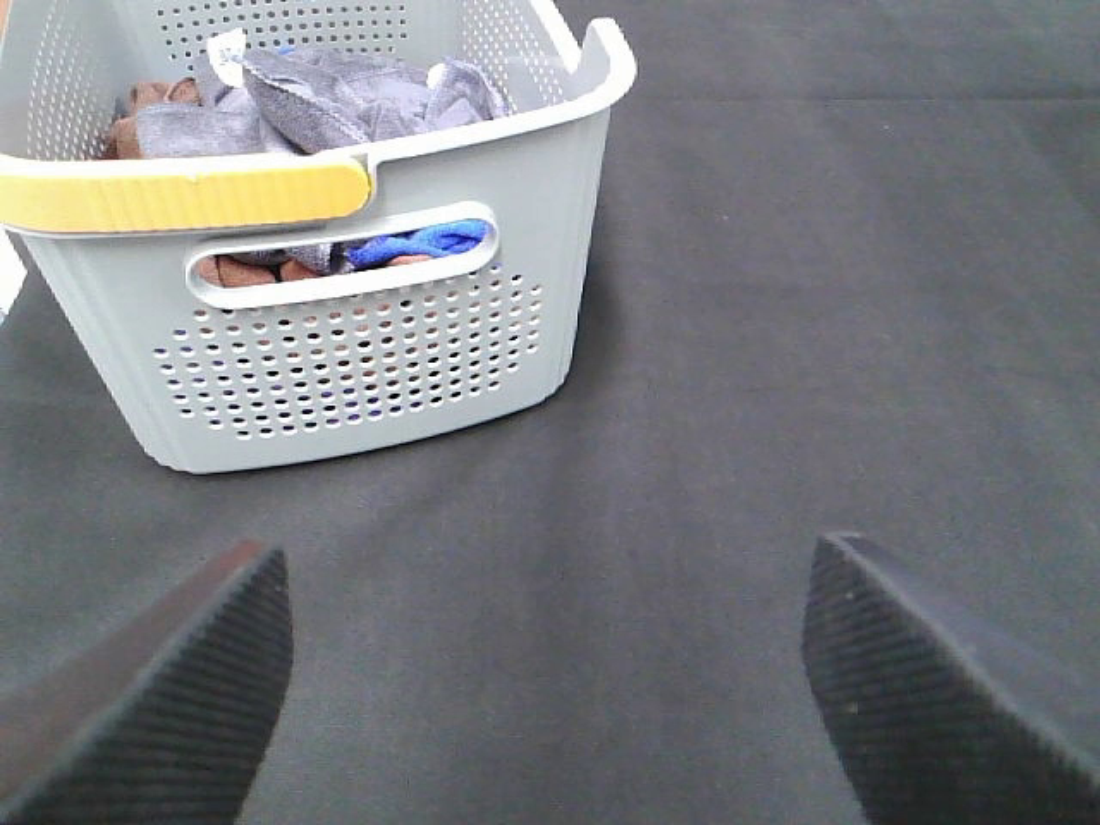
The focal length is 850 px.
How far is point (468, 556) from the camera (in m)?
0.409
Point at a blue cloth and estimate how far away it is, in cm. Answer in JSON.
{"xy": [449, 239], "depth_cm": 46.2}
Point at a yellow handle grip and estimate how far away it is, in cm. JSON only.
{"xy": [243, 189], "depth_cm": 29.3}
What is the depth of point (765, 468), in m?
0.453
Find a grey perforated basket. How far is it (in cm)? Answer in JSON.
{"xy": [284, 373], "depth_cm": 37.9}
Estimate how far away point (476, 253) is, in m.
0.361
